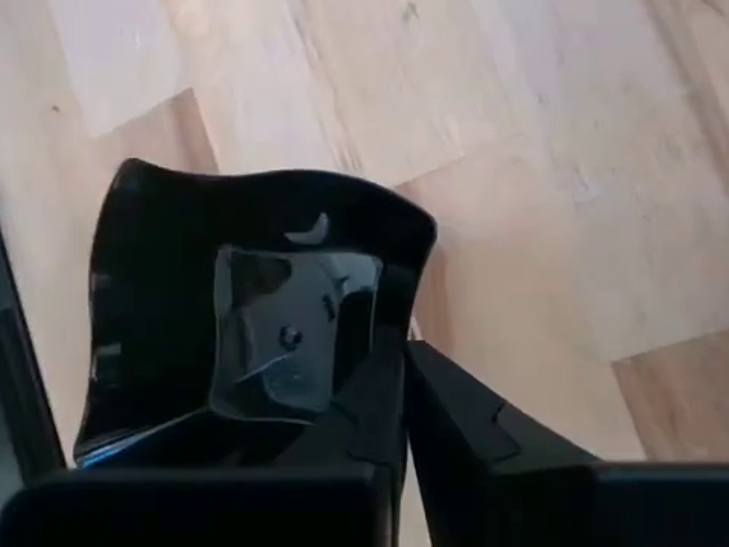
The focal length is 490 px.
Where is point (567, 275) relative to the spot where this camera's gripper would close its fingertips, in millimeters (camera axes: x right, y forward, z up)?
(42, 18, 18)

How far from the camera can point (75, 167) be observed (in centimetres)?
17.4

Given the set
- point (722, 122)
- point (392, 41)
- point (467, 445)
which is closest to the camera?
point (467, 445)

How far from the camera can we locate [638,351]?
0.12m

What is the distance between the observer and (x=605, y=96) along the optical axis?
0.12 metres

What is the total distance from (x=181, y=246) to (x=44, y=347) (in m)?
0.08

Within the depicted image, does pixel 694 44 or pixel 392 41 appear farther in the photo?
pixel 392 41

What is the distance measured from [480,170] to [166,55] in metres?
0.11

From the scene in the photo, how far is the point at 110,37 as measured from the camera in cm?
16.9

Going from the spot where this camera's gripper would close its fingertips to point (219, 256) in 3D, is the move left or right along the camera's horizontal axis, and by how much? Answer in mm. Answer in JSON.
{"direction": "left", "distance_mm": 51}

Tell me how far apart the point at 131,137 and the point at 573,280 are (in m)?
0.15

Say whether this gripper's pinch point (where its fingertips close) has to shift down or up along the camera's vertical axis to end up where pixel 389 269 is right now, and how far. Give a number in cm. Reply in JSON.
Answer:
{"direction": "up", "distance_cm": 2.0}

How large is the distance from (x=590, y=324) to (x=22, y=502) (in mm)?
123

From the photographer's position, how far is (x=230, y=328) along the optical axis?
137 millimetres

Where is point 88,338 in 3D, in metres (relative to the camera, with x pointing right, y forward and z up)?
(-0.098, 0.173, -0.023)

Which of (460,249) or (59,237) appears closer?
(460,249)

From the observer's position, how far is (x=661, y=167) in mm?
121

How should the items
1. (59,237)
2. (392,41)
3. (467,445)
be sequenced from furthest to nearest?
1. (59,237)
2. (392,41)
3. (467,445)

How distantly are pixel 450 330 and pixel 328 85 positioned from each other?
0.08m

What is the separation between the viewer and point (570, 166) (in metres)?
0.13

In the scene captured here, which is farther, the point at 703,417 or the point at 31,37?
the point at 31,37

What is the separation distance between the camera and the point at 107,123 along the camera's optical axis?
170 mm

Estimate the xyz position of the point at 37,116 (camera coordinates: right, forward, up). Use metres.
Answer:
(-0.120, 0.179, 0.058)

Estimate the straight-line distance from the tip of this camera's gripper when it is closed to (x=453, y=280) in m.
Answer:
0.04

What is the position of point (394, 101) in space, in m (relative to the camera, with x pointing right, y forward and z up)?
(0.008, 0.140, 0.049)

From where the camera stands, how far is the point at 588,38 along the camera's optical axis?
12.5cm

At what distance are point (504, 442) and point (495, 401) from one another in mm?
13
